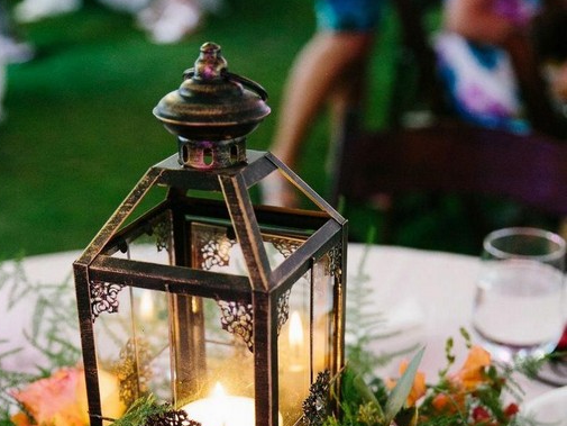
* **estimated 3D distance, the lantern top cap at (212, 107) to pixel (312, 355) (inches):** 7.0
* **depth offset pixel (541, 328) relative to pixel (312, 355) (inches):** 11.8
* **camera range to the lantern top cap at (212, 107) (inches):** 36.0
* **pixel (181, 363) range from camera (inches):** 39.8
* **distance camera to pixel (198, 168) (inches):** 37.0
